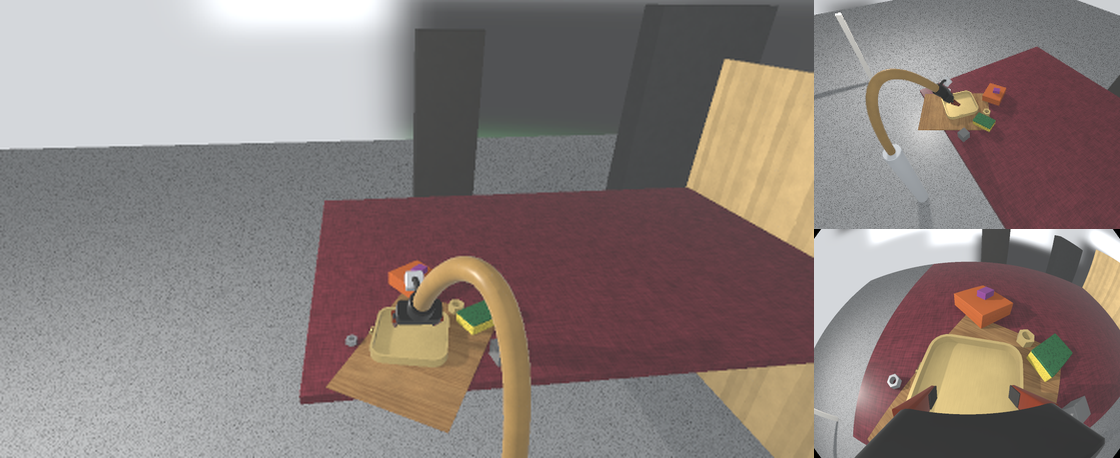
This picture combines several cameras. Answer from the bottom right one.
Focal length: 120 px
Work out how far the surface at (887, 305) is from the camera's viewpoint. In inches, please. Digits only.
70.7
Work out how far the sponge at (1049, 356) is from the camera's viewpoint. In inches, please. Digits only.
7.5
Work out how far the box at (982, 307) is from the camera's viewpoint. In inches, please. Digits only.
10.5
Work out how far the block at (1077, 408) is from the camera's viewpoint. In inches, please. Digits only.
4.4
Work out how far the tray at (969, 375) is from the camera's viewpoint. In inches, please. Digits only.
8.1
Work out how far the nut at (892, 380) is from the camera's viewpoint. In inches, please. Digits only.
7.6
